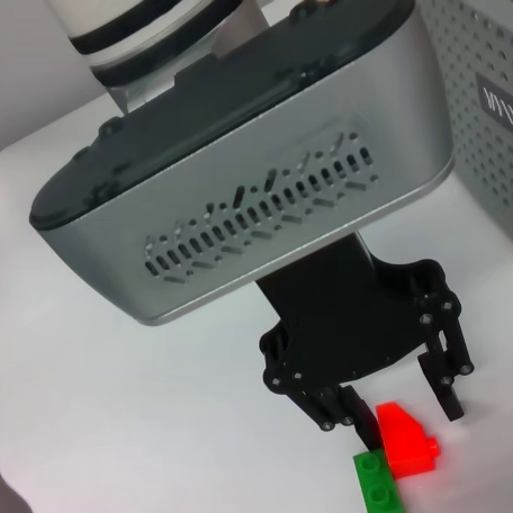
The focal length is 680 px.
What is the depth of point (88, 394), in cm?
43.1
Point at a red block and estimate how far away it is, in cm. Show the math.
Pixel: (407, 438)
Opposite edges: (402, 408), (418, 475)
Apparent size = sqrt((418 - 402)**2 + (475 - 408)**2) = 69 px
Real size ~ 3.0 cm
Distance from the camera = focal length * real size / apparent size = 680 * 3.0 / 69 = 29.6 cm
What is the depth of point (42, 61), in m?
0.686
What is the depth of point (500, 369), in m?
0.335
